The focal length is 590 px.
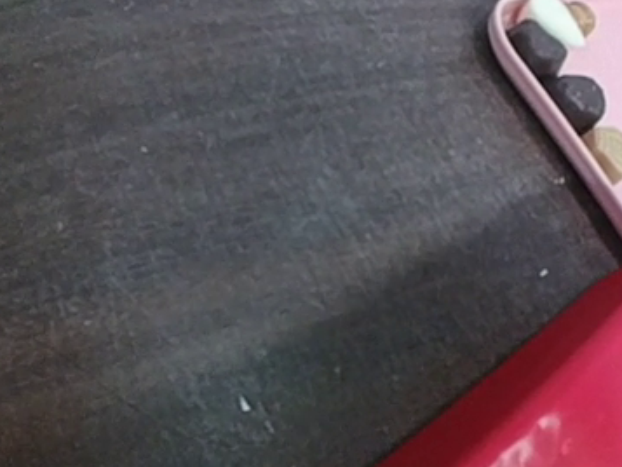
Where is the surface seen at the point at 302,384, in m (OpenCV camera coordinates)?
(-0.003, 0.040, 0.155)

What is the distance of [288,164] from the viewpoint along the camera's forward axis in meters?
0.184

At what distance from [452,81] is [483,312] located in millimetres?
100

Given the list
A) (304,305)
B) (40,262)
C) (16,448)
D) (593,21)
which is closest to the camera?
(16,448)

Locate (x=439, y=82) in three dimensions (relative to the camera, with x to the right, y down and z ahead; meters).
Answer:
(0.051, -0.061, 0.227)

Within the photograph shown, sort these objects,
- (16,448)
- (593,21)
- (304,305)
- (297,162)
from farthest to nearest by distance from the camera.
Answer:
(593,21), (297,162), (304,305), (16,448)

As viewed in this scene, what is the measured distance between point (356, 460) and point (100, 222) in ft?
0.312

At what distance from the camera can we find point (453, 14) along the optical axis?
0.827ft

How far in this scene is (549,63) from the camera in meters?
0.235

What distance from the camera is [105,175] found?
0.530ft

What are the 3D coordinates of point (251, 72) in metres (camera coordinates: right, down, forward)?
(-0.021, -0.055, 0.196)

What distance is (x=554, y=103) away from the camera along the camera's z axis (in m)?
0.236

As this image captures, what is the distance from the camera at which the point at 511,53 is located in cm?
23.6

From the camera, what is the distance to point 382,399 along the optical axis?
16.1 cm

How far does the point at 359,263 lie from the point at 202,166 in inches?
2.20

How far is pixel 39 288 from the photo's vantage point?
0.142 metres

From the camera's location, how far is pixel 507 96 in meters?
0.240

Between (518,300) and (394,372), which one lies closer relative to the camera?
(394,372)

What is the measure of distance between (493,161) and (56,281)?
0.528 ft

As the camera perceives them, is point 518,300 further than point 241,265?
Yes

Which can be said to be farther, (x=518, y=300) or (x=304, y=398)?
(x=518, y=300)

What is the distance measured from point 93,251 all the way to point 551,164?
0.181 m

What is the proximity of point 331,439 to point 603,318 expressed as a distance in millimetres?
78
